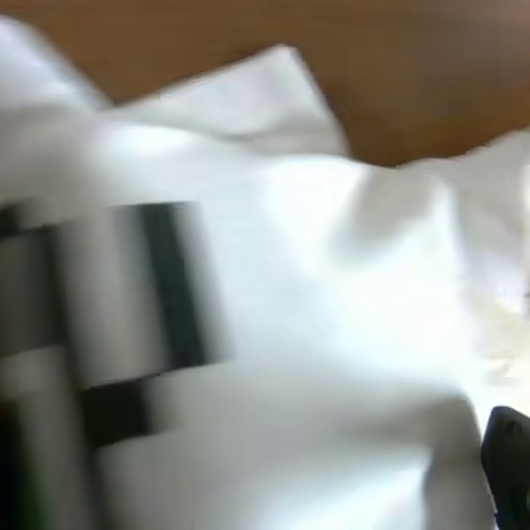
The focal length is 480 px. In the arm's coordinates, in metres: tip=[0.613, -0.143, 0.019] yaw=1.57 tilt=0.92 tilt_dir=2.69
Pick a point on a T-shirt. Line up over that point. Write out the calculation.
T-shirt: at (343, 265)
Where the gripper would land: (251, 434)
Gap right in the image ≈ 0.022 m
Gap up in the image ≈ 0.038 m
Image right, in the arm's axes = (cos(yaw), sin(yaw)) = (cos(1.57), sin(1.57)) = (0.001, 1.000)
Image up, in the arm's axes = (-sin(yaw), cos(yaw)) = (-1.000, 0.001)
Move = gap right × image right + gap up × image up = 0.022 × (0.001, 1.000) + 0.038 × (-1.000, 0.001) = (-0.038, 0.022) m
Goal = tip + move = (0.613, -0.143) + (-0.038, 0.022) = (0.575, -0.121) m
Length of the move = √((-0.038)² + 0.022²) = 0.044 m
Already lined up (within 0.02 m)? 0.044 ≥ 0.02, so no
